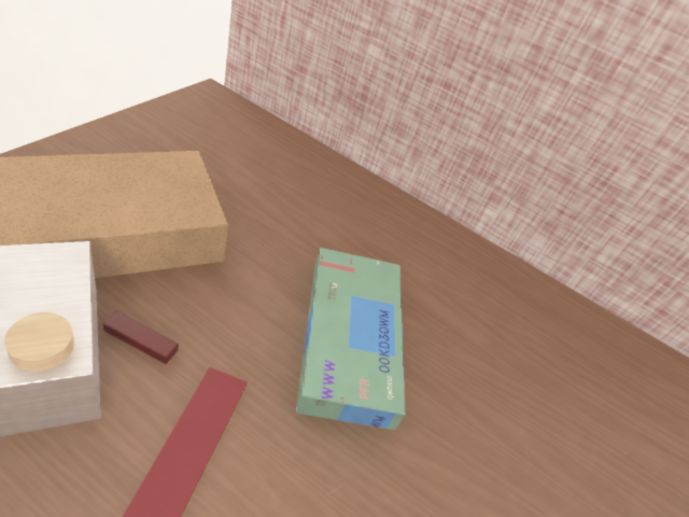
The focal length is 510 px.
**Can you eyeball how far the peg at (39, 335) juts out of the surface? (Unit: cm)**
1.2

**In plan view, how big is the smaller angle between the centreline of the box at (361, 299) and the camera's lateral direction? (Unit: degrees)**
87

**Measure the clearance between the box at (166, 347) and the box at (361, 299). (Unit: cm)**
10.3

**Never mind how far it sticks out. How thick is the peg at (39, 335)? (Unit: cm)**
3.7

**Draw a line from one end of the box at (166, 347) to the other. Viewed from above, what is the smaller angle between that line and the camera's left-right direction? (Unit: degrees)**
23

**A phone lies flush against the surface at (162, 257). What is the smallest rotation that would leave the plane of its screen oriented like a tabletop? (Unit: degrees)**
90

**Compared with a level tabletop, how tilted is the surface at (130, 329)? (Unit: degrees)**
0

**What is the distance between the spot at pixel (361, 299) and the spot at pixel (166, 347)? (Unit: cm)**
17.4

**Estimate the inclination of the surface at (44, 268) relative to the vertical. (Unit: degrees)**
90

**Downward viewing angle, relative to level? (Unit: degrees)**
43

